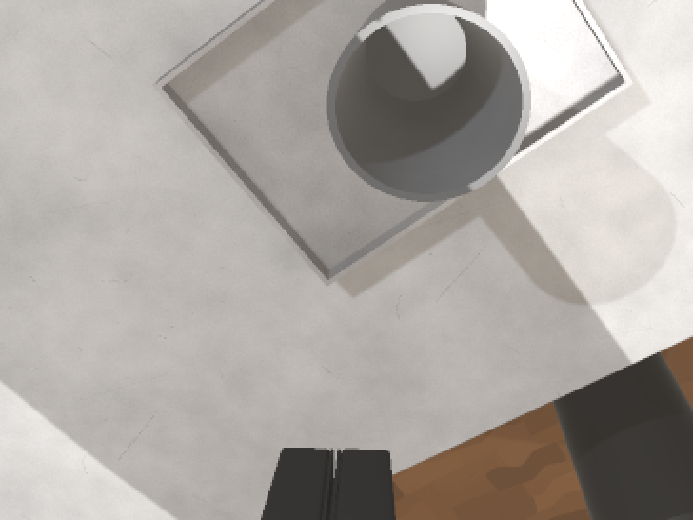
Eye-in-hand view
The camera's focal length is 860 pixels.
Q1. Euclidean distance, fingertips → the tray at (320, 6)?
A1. about 24.8 cm

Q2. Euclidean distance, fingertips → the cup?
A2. about 24.2 cm

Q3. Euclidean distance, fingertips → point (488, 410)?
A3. about 31.0 cm

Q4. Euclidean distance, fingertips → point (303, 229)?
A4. about 25.4 cm

